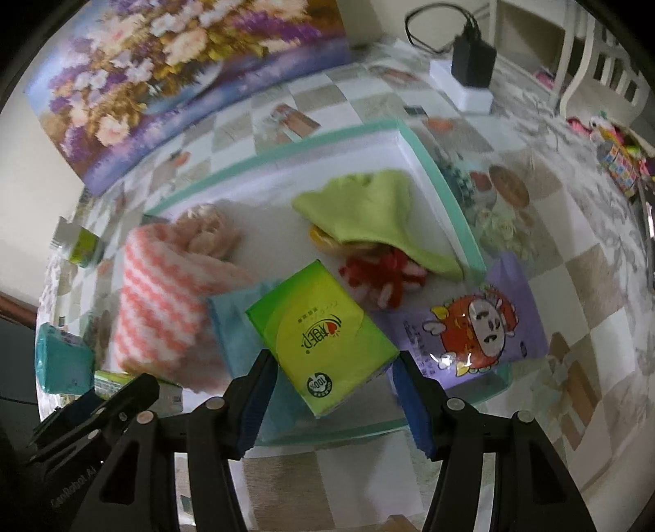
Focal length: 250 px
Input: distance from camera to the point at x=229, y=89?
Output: Depth: 29.1 centimeters.
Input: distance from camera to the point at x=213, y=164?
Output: Depth: 25.8 centimeters.
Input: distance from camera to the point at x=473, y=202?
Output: Depth: 18.3 centimeters.
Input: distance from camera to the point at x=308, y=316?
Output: Depth: 11.2 centimeters.
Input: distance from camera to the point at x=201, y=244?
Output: Depth: 19.0 centimeters.
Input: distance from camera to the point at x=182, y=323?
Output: Depth: 14.5 centimeters.
